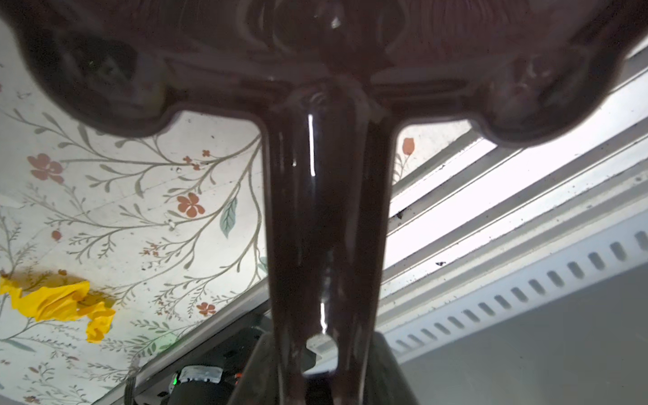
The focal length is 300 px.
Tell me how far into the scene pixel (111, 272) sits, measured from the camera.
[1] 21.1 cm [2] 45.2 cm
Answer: 1
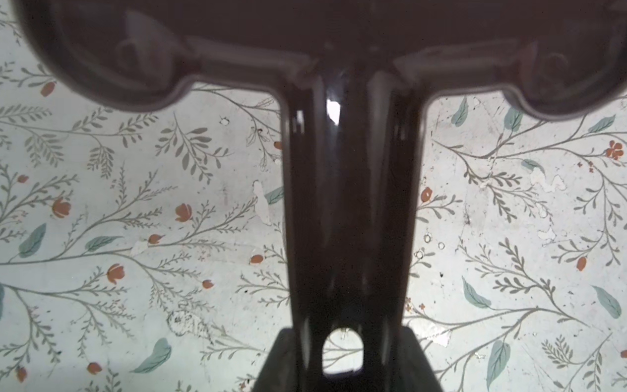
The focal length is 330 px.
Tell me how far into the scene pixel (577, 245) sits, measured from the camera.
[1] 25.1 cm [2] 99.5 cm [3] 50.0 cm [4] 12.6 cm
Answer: 1
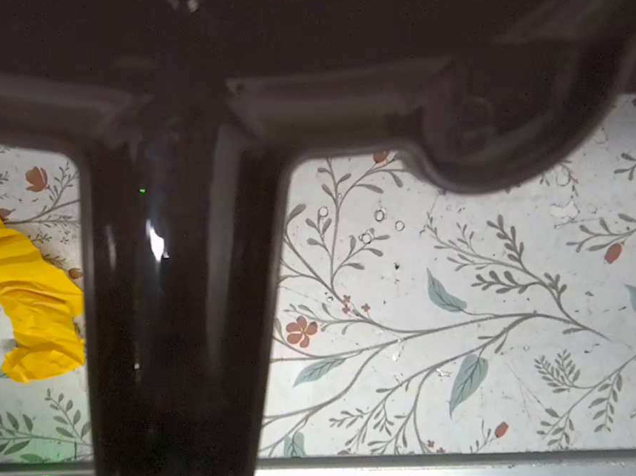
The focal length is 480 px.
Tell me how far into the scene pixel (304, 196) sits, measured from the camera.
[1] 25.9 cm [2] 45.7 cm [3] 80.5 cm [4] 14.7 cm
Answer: 1
